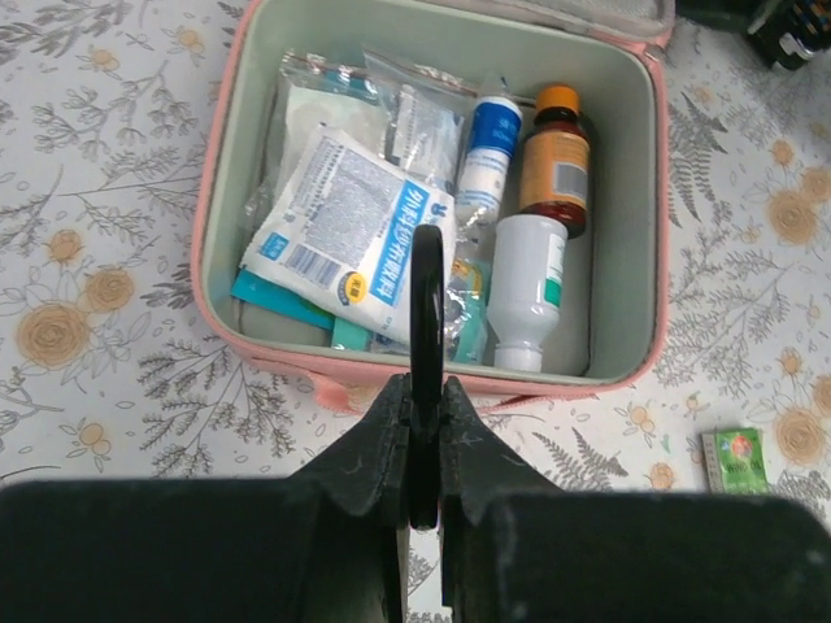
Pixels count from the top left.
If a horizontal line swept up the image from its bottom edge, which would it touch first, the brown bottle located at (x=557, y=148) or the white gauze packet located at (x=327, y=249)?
the white gauze packet

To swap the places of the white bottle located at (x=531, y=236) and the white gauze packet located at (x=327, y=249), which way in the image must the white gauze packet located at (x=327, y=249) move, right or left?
right

